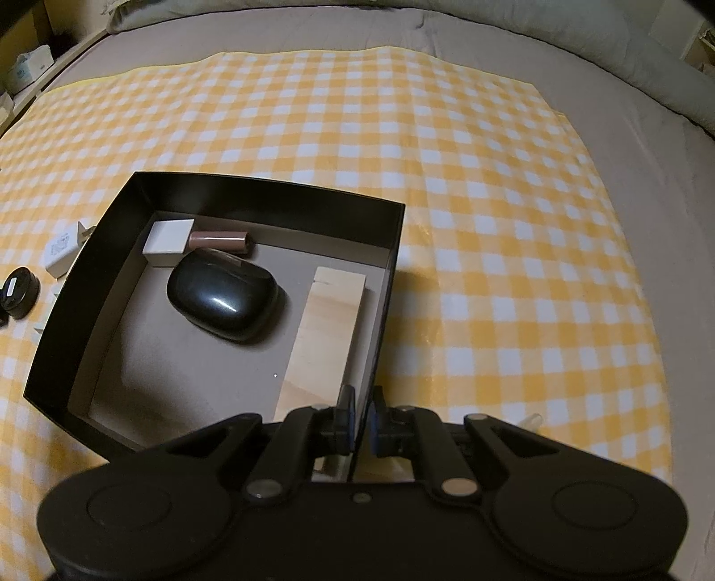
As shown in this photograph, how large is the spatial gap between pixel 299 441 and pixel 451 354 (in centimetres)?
15.1

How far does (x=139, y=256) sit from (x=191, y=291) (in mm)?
72

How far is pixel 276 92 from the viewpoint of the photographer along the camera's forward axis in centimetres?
32.4

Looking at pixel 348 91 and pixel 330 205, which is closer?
pixel 330 205

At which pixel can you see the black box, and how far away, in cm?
(250, 188), 18.7 cm

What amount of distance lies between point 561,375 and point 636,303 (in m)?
0.133

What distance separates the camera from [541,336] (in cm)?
21.9

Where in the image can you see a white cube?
(167,241)

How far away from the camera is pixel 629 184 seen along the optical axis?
1.040 feet

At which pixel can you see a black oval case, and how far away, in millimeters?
(223, 294), 187 millimeters

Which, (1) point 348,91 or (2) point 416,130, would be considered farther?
(1) point 348,91

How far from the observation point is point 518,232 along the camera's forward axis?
25.5cm

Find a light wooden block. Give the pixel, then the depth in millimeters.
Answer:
[325, 330], 192 millimeters

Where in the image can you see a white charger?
(62, 252)

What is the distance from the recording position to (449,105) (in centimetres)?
32.1

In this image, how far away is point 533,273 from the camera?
240mm

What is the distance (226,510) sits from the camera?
0.165 ft

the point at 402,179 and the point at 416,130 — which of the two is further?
the point at 416,130

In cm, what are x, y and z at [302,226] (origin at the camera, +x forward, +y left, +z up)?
(21.1, 4.0, 5.4)

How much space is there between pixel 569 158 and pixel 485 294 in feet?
0.821

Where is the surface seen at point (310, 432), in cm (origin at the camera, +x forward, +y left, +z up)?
(9.0, 1.5, -3.5)

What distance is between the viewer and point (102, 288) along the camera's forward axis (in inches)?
6.94

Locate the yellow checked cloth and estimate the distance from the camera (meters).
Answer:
[491,223], 0.256 meters
